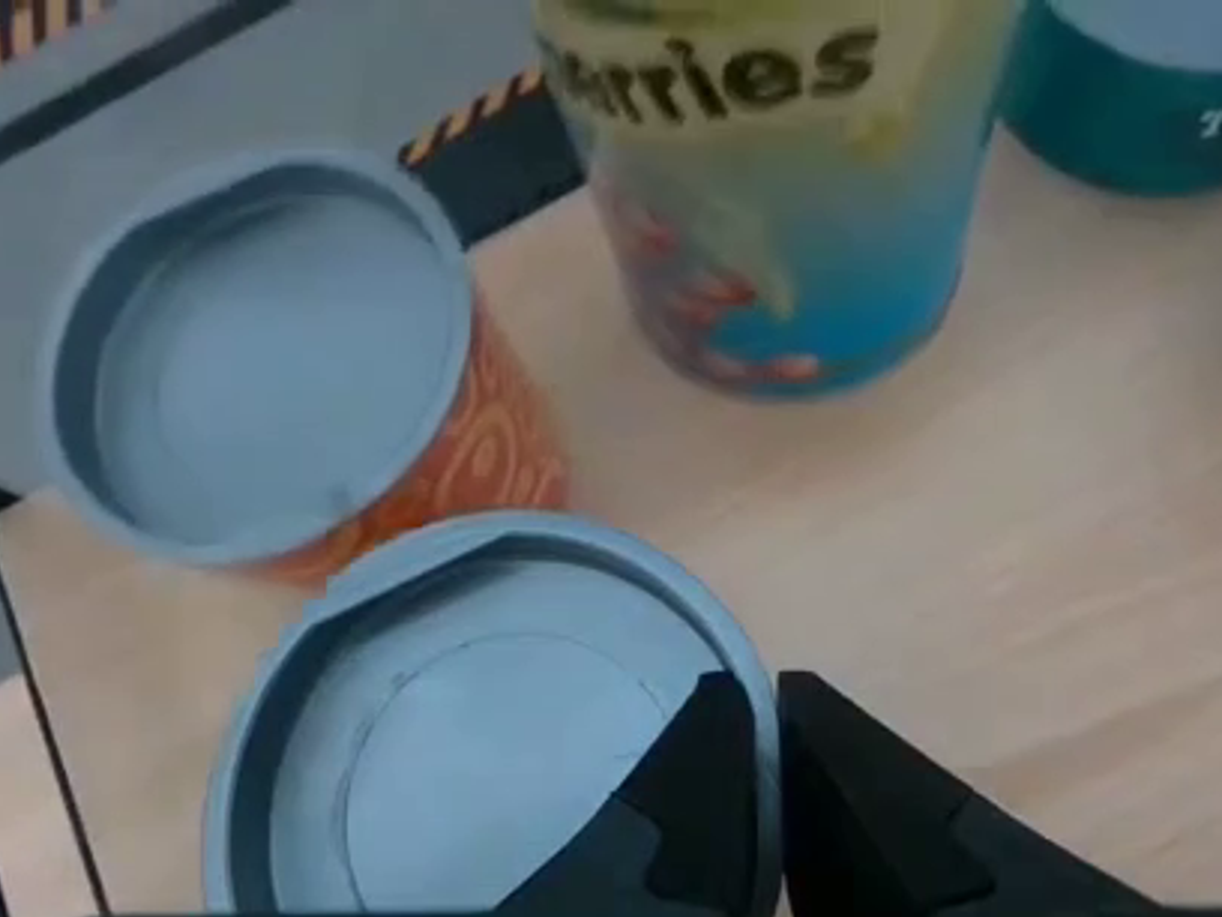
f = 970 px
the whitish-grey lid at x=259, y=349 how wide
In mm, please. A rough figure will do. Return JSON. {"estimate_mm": 63}
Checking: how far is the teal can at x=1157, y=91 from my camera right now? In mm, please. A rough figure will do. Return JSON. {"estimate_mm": 161}
